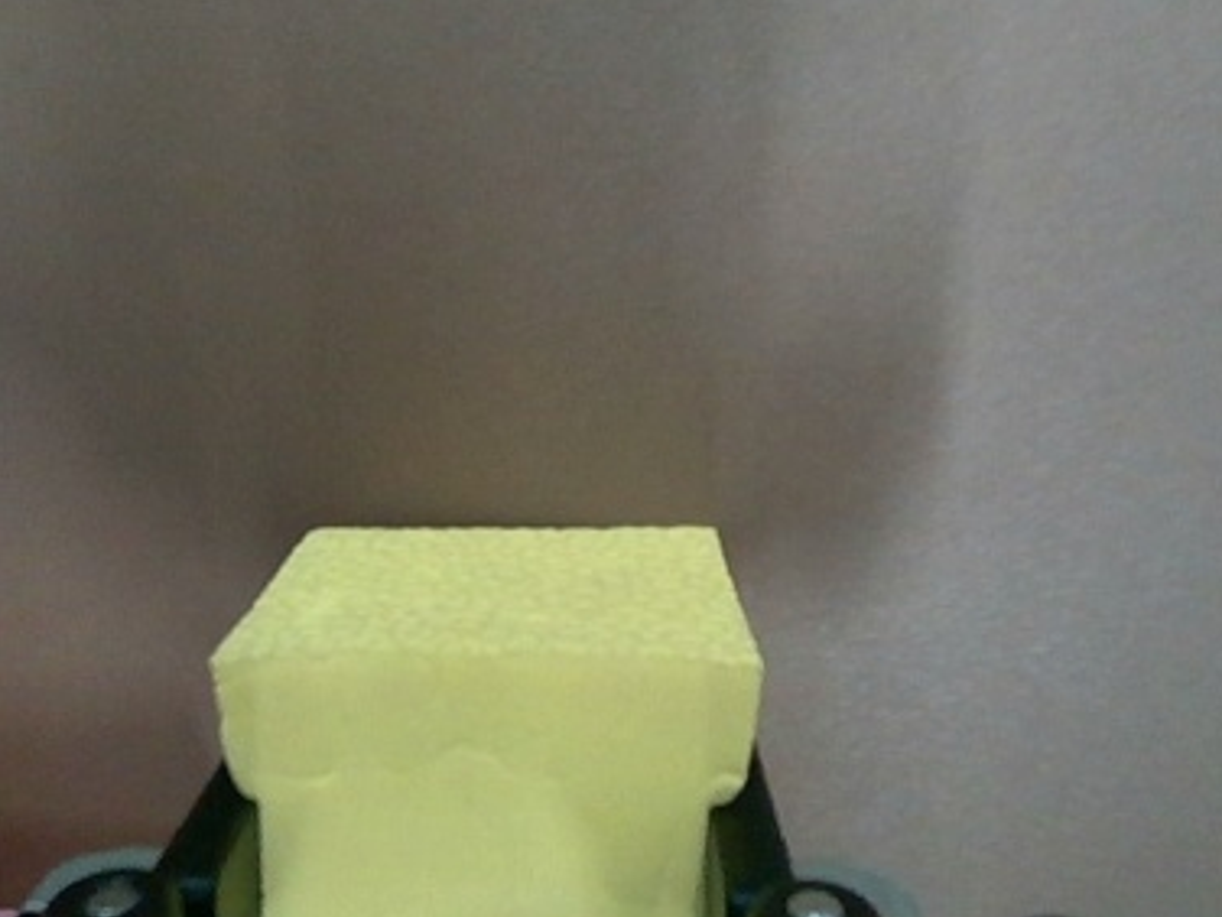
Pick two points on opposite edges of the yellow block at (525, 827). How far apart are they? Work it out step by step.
Actual size ≈ 4.7 cm
Edge pixels: (261, 827), (703, 827)
Size in pixels = 703 − 261 = 442 px
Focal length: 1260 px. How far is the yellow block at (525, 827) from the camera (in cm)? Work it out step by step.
Distance = focal length × actual size / size in pixels = 1260 × 4.7 / 442 = 13.4 cm
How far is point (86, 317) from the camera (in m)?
0.195
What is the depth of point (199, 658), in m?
0.201
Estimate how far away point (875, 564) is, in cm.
18.4
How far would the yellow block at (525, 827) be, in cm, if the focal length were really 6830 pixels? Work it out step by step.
Distance = focal length × actual size / size in pixels = 6830 × 4.7 / 442 = 72.6 cm
